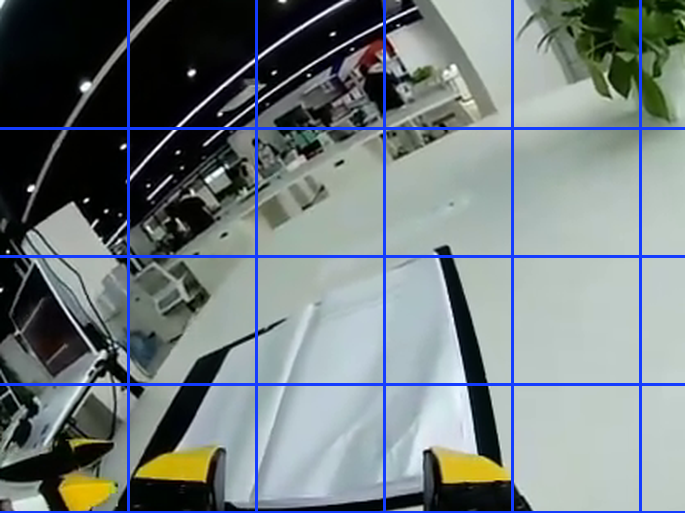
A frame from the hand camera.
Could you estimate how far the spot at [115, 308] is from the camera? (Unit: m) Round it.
Approximately 3.4 metres.
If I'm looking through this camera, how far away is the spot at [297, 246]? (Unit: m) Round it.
Approximately 0.9 metres.
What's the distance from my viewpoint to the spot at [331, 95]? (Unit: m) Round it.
Approximately 4.9 metres.
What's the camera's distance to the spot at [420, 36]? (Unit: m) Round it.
Approximately 5.2 metres.
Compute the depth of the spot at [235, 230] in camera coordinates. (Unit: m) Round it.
Approximately 2.7 metres.
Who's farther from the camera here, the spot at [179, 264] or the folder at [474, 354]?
The spot at [179, 264].
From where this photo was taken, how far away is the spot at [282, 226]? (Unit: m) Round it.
Approximately 1.2 metres.
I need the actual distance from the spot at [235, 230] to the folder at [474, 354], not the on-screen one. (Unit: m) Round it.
Approximately 2.7 metres.
